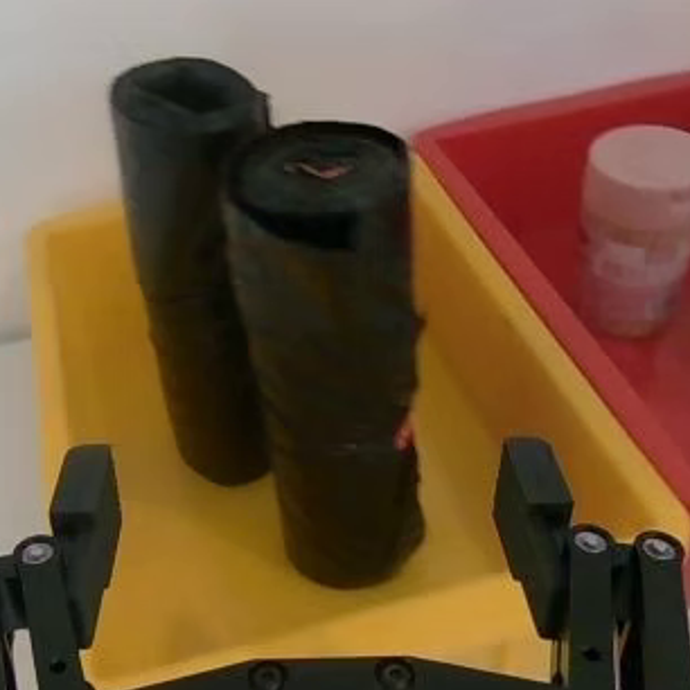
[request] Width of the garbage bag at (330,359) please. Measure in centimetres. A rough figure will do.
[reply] About 5 centimetres, judging by the image.
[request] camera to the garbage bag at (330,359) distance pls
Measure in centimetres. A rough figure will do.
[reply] Close to 24 centimetres.
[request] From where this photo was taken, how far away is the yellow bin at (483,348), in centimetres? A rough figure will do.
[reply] About 36 centimetres from the camera.
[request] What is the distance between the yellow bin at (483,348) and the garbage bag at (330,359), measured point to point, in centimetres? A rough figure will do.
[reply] Around 13 centimetres.
